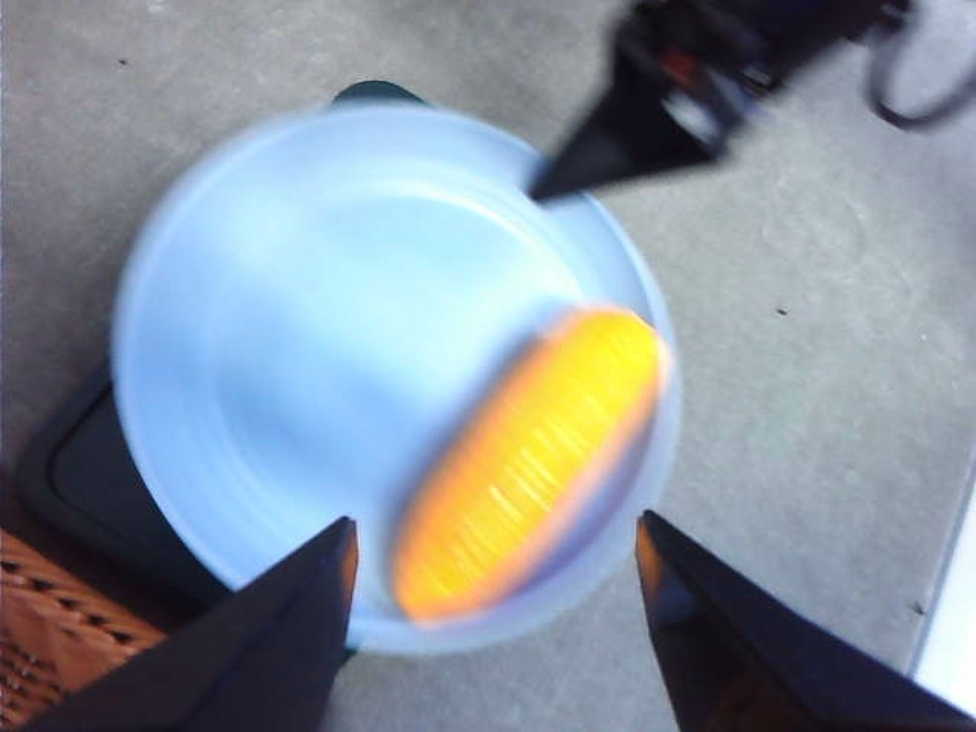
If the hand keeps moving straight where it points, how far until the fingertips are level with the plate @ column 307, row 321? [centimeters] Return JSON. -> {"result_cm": 15.7}
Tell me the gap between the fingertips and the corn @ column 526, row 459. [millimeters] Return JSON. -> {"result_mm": 138}
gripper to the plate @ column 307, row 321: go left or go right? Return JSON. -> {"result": "left"}
